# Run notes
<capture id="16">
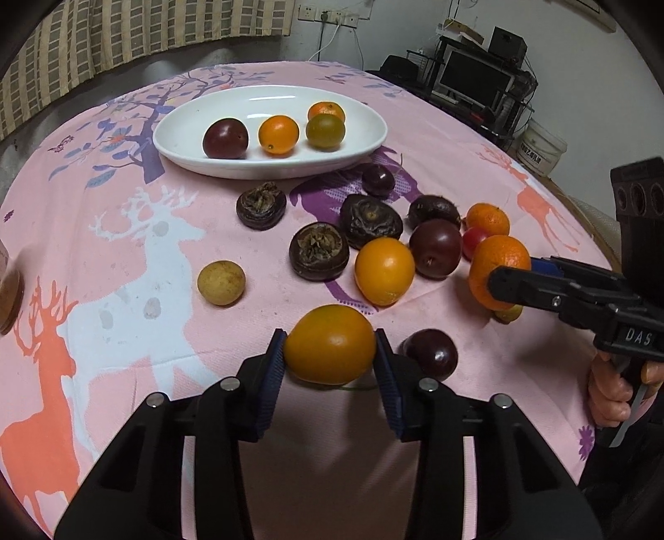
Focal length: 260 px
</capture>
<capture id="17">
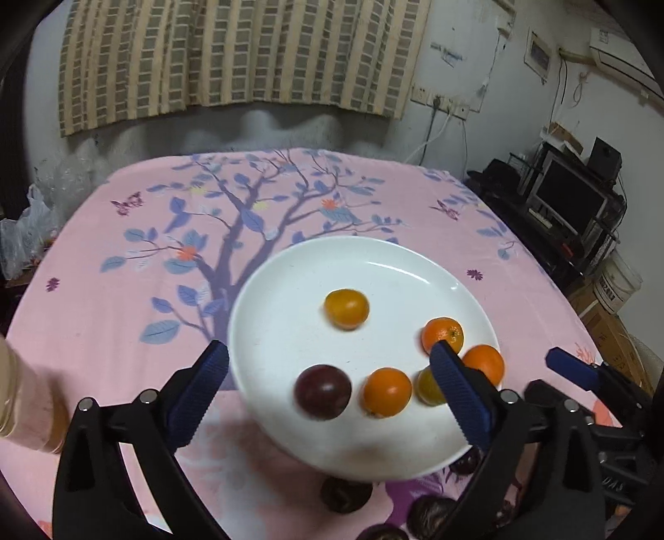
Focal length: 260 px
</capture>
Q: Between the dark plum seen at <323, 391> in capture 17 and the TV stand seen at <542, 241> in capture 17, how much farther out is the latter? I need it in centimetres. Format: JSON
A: {"estimate_cm": 61.4}
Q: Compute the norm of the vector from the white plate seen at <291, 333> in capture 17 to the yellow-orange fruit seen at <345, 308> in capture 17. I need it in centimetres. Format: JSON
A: {"estimate_cm": 5.5}
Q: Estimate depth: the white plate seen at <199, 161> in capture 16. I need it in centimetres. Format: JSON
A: {"estimate_cm": 15.6}
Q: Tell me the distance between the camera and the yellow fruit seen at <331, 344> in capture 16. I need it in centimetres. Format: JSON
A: {"estimate_cm": 9.8}
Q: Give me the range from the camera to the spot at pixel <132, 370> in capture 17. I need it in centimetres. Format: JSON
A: {"estimate_cm": 16.6}
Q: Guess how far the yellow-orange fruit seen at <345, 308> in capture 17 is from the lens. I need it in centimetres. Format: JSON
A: {"estimate_cm": 22.2}
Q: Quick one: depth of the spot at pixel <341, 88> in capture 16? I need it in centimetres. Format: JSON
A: {"estimate_cm": 42.9}
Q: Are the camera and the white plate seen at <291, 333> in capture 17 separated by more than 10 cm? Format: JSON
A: {"estimate": true}
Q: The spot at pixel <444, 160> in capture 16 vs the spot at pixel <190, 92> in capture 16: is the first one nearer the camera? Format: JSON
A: {"estimate": true}
